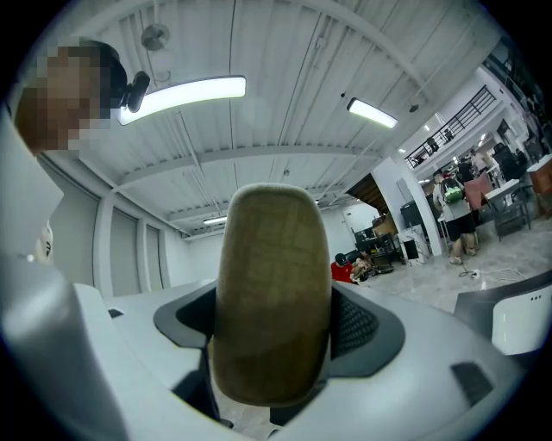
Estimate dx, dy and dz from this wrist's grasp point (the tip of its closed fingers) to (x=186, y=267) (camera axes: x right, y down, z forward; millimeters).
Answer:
(-2944, 1600, 3554)

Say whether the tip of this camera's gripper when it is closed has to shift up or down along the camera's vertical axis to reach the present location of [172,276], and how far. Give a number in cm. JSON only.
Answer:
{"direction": "down", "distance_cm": 151.0}

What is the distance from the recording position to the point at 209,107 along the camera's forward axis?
114.8 cm

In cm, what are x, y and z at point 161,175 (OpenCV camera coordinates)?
(-179.3, -66.7, 160.1)

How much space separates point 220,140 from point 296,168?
1.764m

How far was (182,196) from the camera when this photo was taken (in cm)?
256.8

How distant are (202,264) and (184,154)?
12.630ft

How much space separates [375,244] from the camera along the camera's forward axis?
3.298m

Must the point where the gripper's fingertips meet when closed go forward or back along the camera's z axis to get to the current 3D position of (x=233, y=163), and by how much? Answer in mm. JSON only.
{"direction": "forward", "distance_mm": 2101}

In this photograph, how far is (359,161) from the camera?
3171mm

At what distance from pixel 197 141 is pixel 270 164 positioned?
1.442 m

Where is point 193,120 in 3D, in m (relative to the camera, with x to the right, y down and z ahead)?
(-1.015, -1.205, 1.220)

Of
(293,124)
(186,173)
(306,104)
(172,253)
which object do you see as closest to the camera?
(306,104)

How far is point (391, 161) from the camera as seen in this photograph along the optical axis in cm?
315.5

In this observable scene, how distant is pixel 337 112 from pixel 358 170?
8.283ft

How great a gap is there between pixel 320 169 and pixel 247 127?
2.193 m

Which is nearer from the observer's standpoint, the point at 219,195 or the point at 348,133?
the point at 348,133

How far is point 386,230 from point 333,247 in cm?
231.2

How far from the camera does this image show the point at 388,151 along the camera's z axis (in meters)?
2.474

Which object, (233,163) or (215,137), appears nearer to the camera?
(215,137)

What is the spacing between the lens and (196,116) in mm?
1195

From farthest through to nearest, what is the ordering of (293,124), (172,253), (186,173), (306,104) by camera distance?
(172,253) → (186,173) → (293,124) → (306,104)

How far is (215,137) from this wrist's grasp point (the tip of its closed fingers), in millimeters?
2094

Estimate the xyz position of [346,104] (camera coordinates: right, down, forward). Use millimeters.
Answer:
(1078, -1737, 1471)

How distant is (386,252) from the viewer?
2874mm

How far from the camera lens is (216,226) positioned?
458.0 centimetres

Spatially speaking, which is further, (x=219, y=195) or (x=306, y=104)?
(x=219, y=195)
